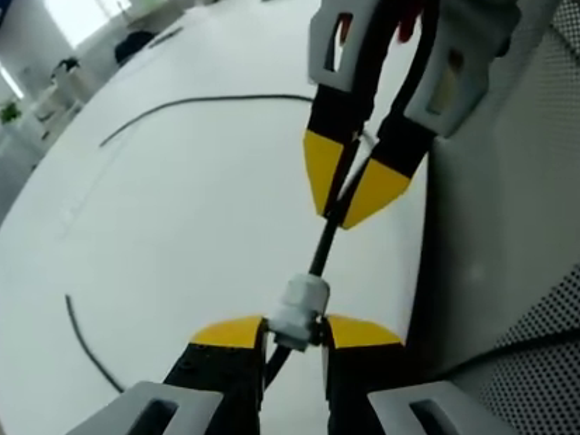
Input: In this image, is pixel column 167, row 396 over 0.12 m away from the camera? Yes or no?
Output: No
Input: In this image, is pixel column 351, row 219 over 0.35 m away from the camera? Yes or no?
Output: No
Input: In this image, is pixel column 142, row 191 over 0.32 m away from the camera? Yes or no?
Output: Yes
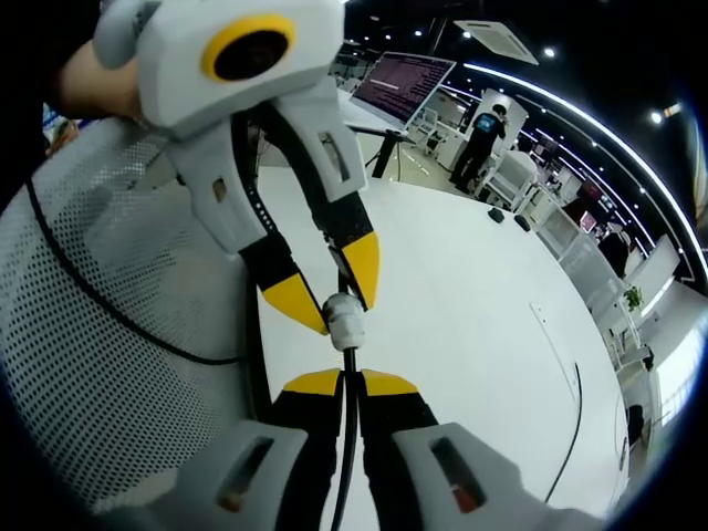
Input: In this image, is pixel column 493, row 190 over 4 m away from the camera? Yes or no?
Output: No
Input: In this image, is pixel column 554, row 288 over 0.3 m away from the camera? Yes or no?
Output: Yes
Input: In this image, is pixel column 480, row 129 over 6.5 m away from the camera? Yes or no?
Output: No
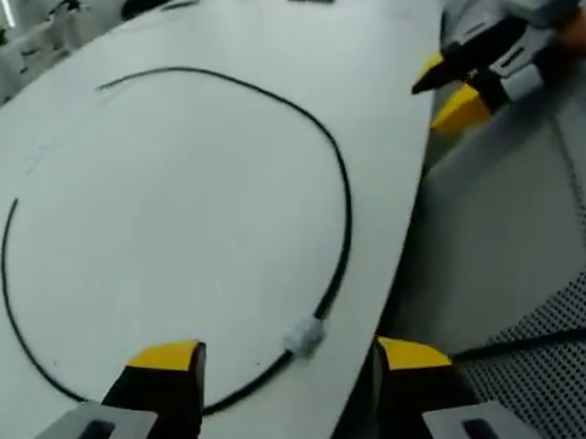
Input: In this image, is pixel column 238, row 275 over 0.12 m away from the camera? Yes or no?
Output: Yes
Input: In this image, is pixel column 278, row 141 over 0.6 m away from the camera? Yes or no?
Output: No
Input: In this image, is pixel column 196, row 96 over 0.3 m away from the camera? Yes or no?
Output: Yes
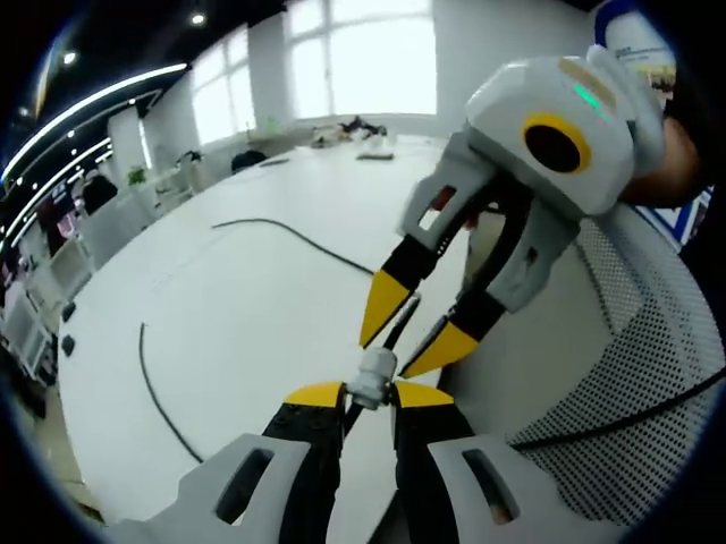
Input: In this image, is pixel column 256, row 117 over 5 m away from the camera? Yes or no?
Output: No
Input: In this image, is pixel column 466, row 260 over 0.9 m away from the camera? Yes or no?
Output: No
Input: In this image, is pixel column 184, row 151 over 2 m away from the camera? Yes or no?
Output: Yes
